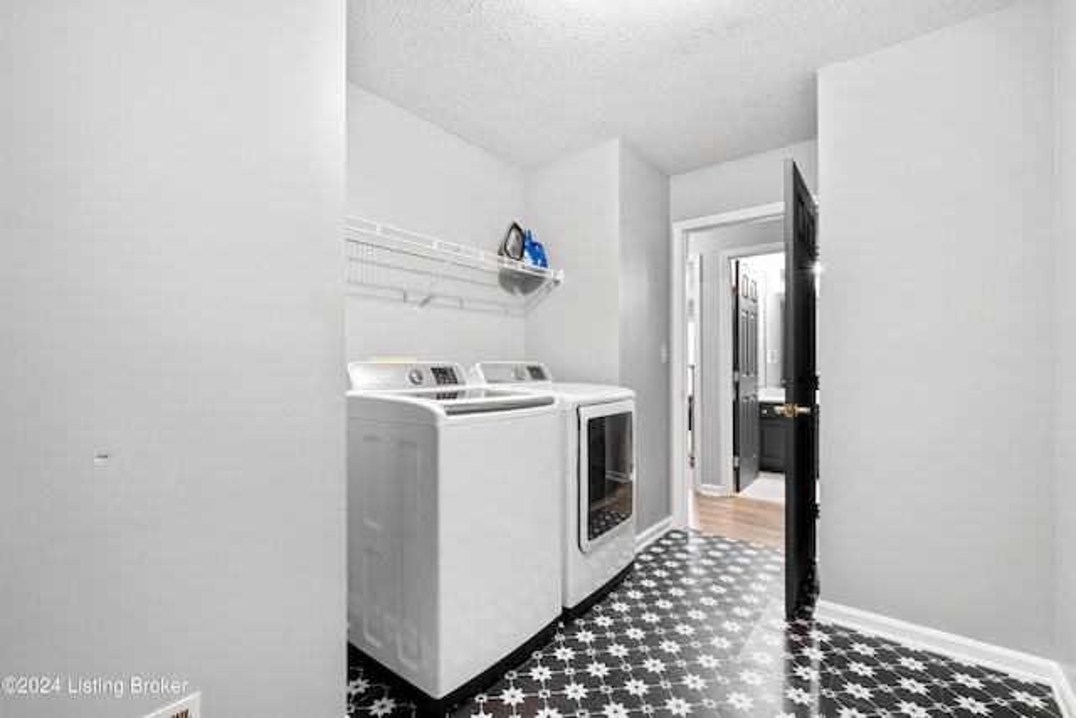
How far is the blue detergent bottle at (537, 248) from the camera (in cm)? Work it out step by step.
Opposite edges: (531, 231), (531, 265)
True span ≈ 21.5 cm
Span in the image = 265 - 231 = 34 px
Focal length ≈ 460 px
Distance from the camera = focal length · true span / span in the image = 460 · 21.5 / 34 = 290.9 cm
